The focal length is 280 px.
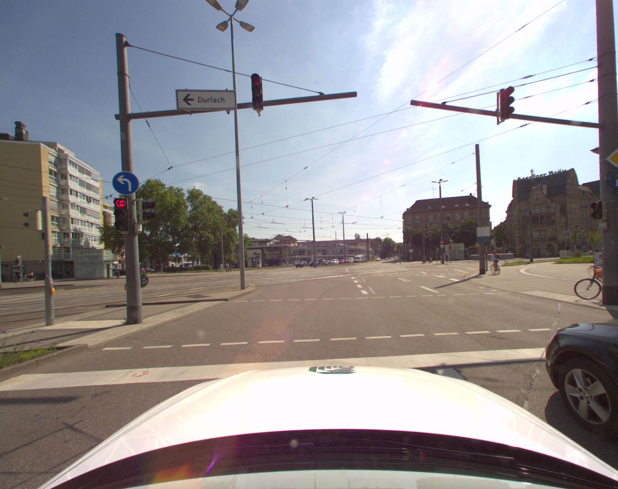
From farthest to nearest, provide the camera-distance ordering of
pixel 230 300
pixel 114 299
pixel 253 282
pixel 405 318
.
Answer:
pixel 253 282
pixel 114 299
pixel 230 300
pixel 405 318

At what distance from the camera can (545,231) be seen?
2906 inches

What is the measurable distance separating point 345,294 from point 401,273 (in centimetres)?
1460

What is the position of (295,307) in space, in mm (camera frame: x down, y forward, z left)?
(2052, 9113, 424)

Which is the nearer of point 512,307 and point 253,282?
point 512,307

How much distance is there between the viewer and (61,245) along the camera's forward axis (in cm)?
5482

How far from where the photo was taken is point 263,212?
24.1 meters

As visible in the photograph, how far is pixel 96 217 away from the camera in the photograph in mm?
65360

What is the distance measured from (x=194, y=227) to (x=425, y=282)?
71.9m

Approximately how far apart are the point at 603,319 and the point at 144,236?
71.5 metres

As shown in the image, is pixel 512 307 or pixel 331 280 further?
pixel 331 280

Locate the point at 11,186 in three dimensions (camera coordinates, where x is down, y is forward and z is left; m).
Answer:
(-9.17, 50.02, 48.55)

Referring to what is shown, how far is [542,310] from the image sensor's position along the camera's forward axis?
7454mm

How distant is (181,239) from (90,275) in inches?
972

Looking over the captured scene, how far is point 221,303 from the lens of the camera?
1054cm

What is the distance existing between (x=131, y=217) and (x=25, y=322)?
61.6 meters

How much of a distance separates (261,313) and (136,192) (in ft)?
15.0

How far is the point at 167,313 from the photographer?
28.4ft

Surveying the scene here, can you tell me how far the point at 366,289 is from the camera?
573 inches

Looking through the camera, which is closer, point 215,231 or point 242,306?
point 242,306

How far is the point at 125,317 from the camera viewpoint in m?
8.51

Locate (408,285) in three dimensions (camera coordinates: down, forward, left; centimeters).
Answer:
(232, 1551, -576)

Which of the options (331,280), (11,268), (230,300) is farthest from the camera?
(11,268)
